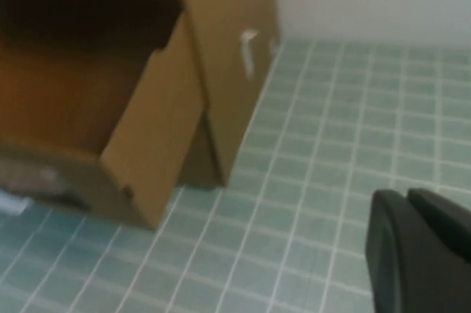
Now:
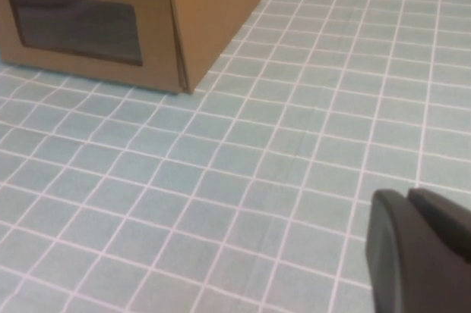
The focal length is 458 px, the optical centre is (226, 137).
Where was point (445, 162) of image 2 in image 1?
hidden
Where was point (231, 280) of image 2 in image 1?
out of view
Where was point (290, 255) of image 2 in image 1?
out of view
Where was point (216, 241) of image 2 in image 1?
out of view
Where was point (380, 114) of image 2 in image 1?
hidden
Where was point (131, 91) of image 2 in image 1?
hidden
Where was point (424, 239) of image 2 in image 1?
on the gripper
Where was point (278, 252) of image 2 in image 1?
out of view
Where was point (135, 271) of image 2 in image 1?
out of view
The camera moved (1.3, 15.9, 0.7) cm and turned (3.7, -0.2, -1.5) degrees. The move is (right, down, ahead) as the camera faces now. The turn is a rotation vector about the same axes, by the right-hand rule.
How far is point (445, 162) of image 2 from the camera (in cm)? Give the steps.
Match in image 1: hidden, so can't triangulate
Depth by eye ≈ 43.7 cm
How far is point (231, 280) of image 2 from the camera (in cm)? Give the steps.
Match in image 1: out of view, so can't triangulate
Depth by eye ≈ 36.4 cm
